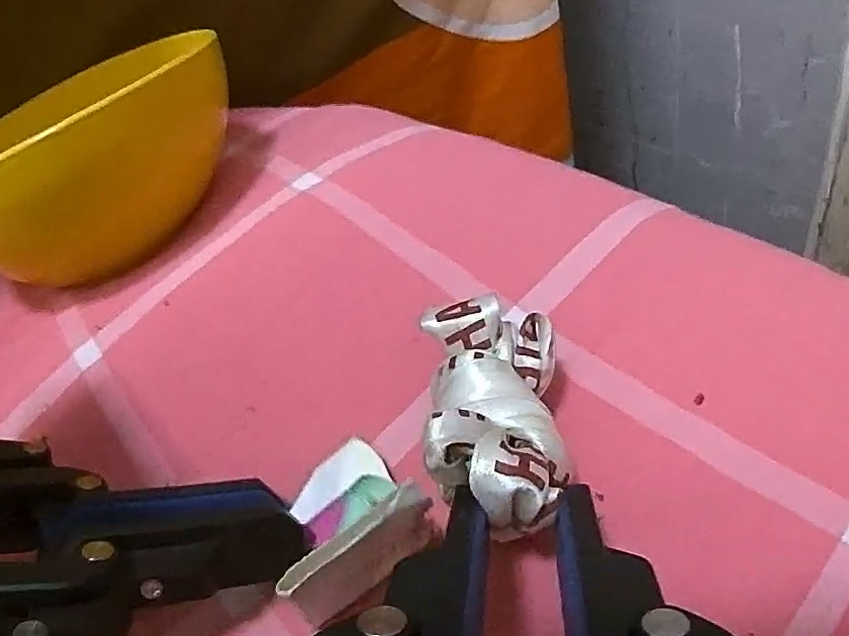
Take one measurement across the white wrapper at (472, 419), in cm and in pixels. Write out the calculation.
Real span: about 2.5 cm
Opposite edges: (426, 426), (547, 408)
Span in pixels = sqrt((547 - 426)^2 + (426 - 408)^2) = 122 px
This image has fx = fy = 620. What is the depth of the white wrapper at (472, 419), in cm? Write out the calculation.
Distance = focal length * real span / span in pixels = 620 * 2.5 / 122 = 12.7 cm
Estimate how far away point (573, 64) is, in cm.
58.9
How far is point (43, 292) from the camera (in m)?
0.198
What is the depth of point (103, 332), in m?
0.180
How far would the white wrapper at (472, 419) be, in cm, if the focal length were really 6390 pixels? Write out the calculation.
Distance = focal length * real span / span in pixels = 6390 * 2.5 / 122 = 130.9 cm
